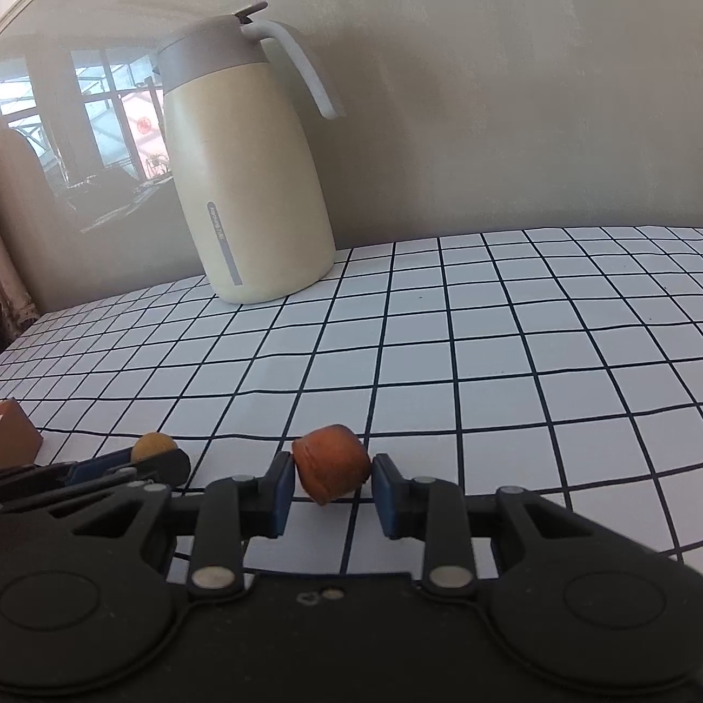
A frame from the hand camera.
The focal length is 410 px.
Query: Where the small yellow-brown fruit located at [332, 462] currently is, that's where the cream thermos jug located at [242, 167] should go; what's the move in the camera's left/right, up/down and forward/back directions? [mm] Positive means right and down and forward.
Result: +74, +195, -156
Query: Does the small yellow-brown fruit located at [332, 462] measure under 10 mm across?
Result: no
